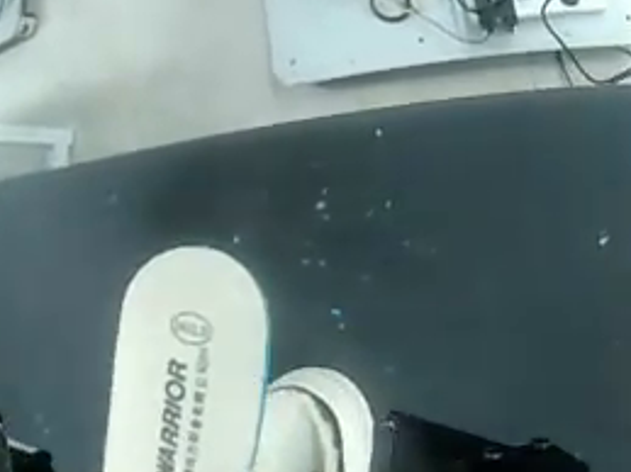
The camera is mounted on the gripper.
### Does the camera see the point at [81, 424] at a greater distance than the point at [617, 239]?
yes

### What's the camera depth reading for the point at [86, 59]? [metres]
roughly 1.40 metres

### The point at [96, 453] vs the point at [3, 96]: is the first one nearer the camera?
yes

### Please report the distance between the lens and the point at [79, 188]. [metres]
roughly 0.42 metres

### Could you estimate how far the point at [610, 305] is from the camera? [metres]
roughly 0.25 metres

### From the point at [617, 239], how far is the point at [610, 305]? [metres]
roughly 0.04 metres

